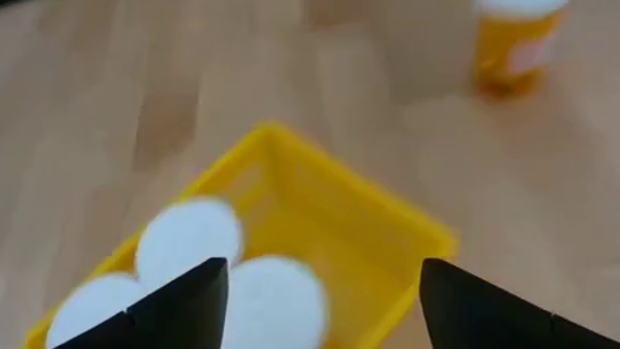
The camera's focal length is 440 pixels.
the spot at <398, 167> distance from lens (meters) = 0.256
point-to-point distance the spot at <264, 260>–the spot at <398, 167> (meters) = 0.125
the spot at <208, 22> distance from lens (meters) = 0.395
distance from the spot at <78, 151> to the spot at <10, 107> (meters) = 0.121
camera-nearest of the spot at <264, 260> and the spot at <321, 254> = spot at <264, 260>
camera-to-spot at <78, 151> distance (meters) = 0.327
camera-to-spot at <10, 107> distance (meters) = 0.386
the spot at <480, 239> depth from viewpoint (meters) = 0.220
